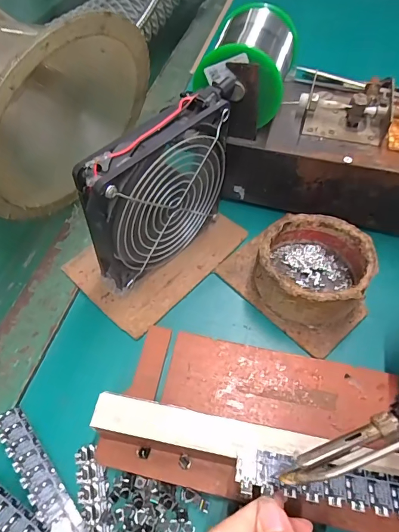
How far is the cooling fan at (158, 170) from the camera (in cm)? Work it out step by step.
Edges: (80, 202), (243, 94)
Real size ≈ 14.9 cm
Size in pixels = √((243 - 80)² + (202 - 94)²) = 196 px
Focal length ≈ 380 px
Distance = focal length × real size / size in pixels = 380 × 14.9 / 196 = 28.9 cm
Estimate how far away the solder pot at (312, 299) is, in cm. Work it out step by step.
Edges: (253, 269), (378, 269)
Real size ≈ 9.8 cm
Size in pixels = 378 - 253 = 125 px
Distance = focal length × real size / size in pixels = 380 × 9.8 / 125 = 29.8 cm
